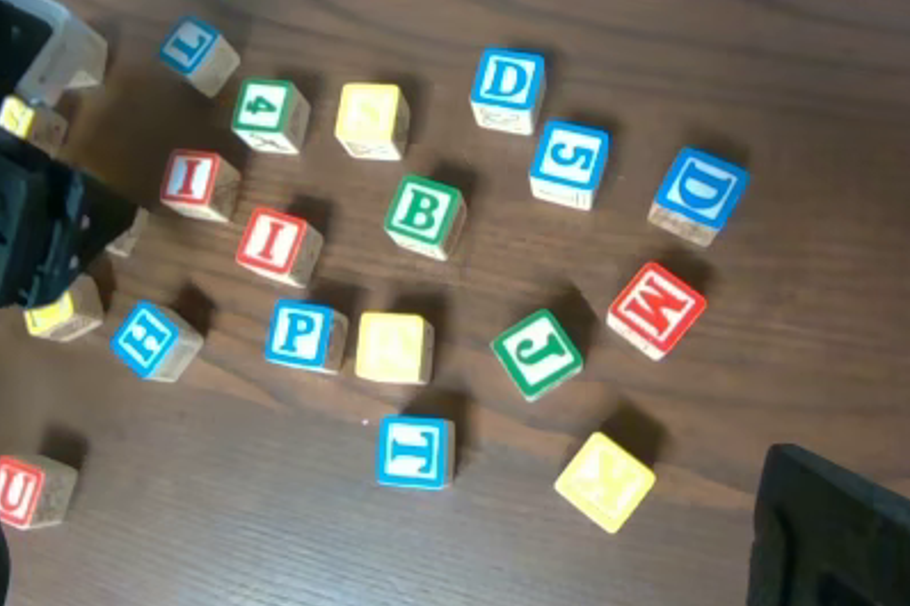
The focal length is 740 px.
1. Someone who gets it wrong says the yellow cube at (607,481) is on which side of the gripper in the camera view, left or right?
Left.
2. To line up the gripper with the block at (659,307), which way, left or right, should the gripper be moved in the camera's view?
Right.
3. Which of the yellow cube at (607,481) or the block at (659,307) sits with a smaller gap to the image's upper border?
The block.
